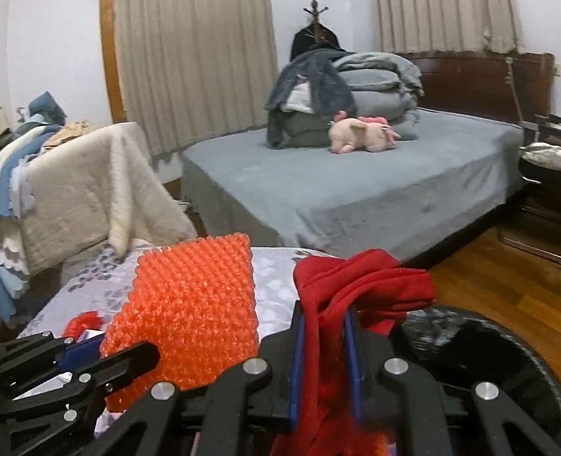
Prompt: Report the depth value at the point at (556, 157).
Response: 84.4 cm

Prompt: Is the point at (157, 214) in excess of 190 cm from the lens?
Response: No

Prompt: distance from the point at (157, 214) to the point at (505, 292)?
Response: 126.4 cm

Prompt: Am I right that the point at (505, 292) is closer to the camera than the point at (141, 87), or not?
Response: Yes

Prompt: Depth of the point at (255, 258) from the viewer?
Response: 53.3 cm

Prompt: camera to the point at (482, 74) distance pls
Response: 167.8 cm

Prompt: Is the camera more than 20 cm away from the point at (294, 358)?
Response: No

